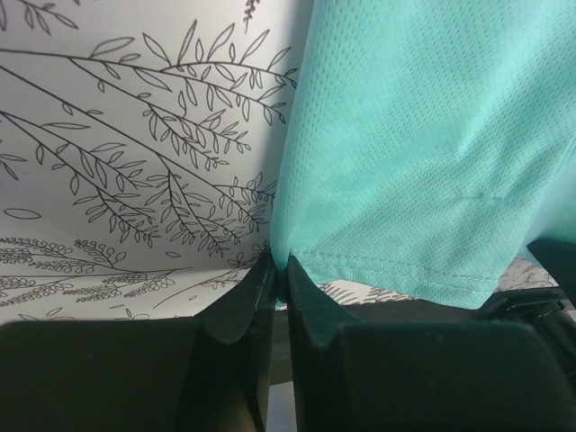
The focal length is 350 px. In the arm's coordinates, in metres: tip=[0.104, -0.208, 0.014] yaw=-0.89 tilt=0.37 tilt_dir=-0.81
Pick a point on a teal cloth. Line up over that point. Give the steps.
Teal cloth: pixel (433, 130)
Spot straight below the gripper: (277, 262)
Error right in the picture ≈ 0.051 m
Error up in the picture ≈ 0.058 m
Picture right, in the arm's axes = (cos(yaw), sin(yaw)) = (cos(-0.89), sin(-0.89)) = (0.629, -0.777)
Picture up, in the arm's axes = (-sin(yaw), cos(yaw)) = (0.777, 0.629)
Move = error right * picture right + error up * picture up = 0.051 * (0.629, -0.777) + 0.058 * (0.777, 0.629) = (0.077, -0.003) m
New position = tip + move = (0.104, -0.208) + (0.077, -0.003) = (0.181, -0.211) m
Length of the move = sqrt(0.077^2 + (-0.003)^2) = 0.077 m
Lined up to begin with (within 0.02 m)? 0.077 >= 0.02, so no
